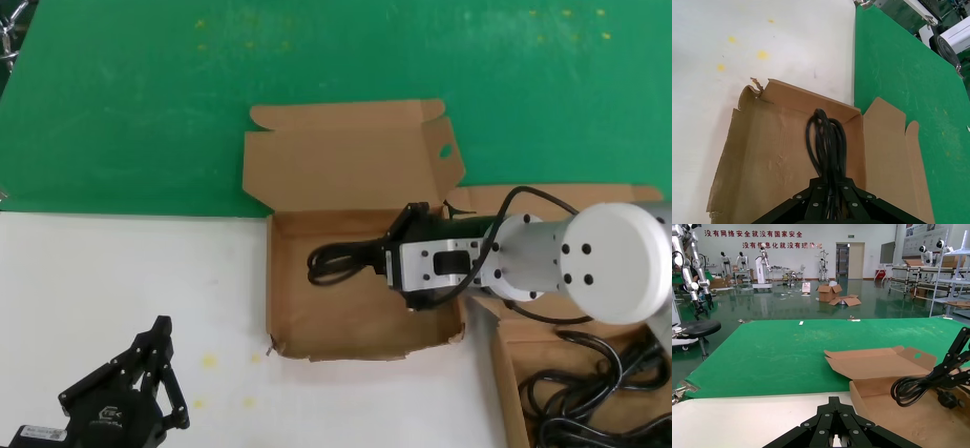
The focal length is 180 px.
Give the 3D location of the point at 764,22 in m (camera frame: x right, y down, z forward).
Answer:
(-0.113, -0.179, 0.359)

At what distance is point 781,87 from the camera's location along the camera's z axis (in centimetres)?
26.9

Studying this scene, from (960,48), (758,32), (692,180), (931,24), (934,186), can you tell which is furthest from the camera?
(960,48)

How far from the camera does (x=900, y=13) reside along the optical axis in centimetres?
100.2

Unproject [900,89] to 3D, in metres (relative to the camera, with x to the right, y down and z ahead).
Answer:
(0.218, -0.064, 0.505)

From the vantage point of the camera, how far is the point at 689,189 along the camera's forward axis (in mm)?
213

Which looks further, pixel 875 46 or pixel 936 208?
pixel 875 46

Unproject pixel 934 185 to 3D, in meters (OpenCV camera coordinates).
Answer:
(0.267, 0.172, 0.427)

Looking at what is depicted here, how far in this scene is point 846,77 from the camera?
43.1 cm

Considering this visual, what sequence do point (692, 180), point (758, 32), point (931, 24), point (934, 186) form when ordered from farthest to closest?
point (931, 24), point (934, 186), point (758, 32), point (692, 180)

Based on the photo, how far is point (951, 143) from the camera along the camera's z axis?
540 millimetres

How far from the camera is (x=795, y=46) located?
381mm

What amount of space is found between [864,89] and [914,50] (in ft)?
1.18

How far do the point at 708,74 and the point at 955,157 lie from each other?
0.63m

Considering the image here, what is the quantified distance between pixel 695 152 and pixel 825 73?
275 millimetres

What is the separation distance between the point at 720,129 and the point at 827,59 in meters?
0.27

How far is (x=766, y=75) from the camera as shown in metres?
0.32

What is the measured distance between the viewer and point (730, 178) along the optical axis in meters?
0.22

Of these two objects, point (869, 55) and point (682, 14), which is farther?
point (869, 55)

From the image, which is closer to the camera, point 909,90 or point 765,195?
point 765,195

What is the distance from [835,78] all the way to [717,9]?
0.26 m

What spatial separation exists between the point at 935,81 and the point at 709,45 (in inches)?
26.78

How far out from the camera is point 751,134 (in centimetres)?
26.9
